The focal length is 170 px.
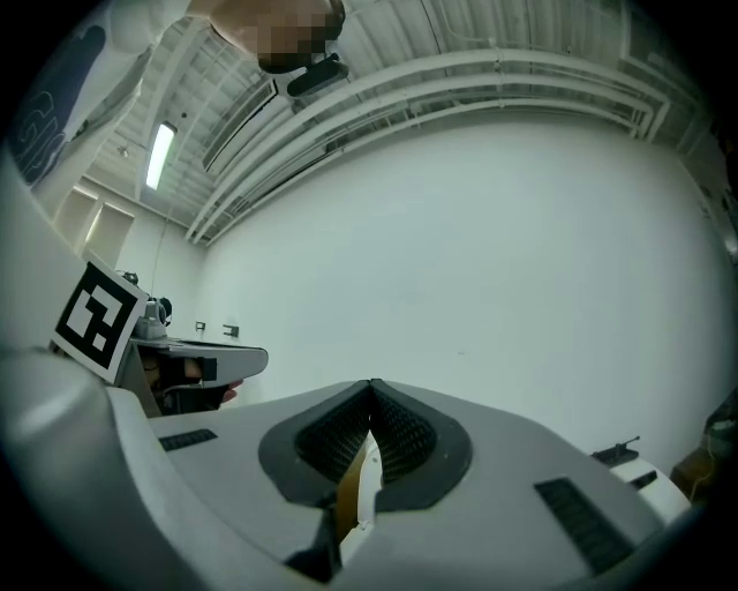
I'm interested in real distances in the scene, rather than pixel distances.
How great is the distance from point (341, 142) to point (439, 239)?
4.188ft

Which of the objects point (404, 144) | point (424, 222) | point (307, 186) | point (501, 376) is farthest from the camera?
point (307, 186)

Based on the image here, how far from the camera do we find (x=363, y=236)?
0.93m

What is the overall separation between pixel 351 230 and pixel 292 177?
1.06 metres

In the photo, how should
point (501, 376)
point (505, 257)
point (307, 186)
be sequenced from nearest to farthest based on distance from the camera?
point (501, 376) → point (505, 257) → point (307, 186)

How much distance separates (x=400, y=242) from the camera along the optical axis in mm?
819

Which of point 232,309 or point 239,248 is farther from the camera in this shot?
point 239,248

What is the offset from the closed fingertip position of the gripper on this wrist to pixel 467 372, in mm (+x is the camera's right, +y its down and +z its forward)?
(368, 232, 459)

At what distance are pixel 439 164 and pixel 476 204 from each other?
0.37m

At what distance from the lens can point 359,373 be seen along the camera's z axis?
0.74 metres

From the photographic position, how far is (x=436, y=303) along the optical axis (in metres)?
0.68

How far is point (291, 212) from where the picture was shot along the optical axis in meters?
1.33

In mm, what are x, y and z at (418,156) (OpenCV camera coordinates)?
(306, -884, 918)

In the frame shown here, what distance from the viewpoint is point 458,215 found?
2.383 ft

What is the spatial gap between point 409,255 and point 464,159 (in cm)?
69.1

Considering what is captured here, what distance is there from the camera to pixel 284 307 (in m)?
1.06

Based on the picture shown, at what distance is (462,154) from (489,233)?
1.919 ft

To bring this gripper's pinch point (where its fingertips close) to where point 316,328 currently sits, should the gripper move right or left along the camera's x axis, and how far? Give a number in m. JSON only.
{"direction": "left", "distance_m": 0.281}

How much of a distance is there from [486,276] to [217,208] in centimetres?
280.6

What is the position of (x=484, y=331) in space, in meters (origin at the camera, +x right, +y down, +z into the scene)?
(0.428, 0.137, 0.575)

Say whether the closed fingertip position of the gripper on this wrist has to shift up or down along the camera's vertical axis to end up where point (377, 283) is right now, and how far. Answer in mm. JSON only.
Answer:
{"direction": "up", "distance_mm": 108}

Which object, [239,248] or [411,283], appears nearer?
[411,283]

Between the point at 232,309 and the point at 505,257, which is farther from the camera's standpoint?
the point at 232,309

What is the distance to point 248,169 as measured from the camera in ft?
4.17

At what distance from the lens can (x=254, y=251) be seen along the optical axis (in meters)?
1.46

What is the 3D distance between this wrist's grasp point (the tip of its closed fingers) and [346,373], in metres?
0.74

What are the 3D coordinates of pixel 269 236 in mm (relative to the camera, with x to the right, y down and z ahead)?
(-903, -530, 1394)
